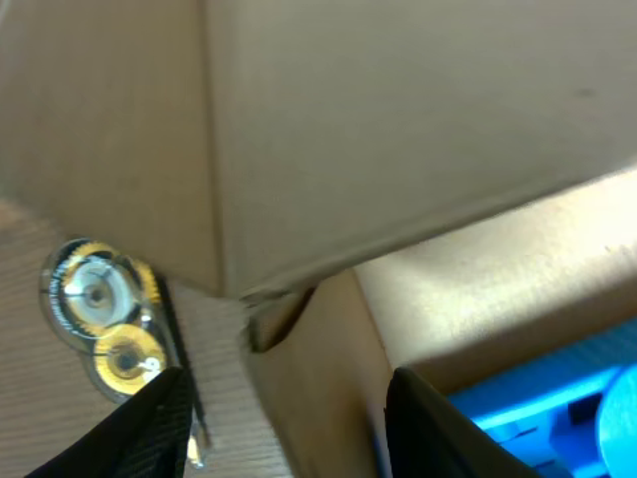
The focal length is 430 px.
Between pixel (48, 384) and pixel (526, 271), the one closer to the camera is pixel (526, 271).
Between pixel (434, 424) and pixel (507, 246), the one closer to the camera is pixel (434, 424).
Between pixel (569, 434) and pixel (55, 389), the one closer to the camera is pixel (569, 434).
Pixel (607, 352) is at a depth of 136 mm.
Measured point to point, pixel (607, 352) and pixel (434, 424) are 95 mm apart.
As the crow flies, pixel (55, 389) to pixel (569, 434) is 194 mm.
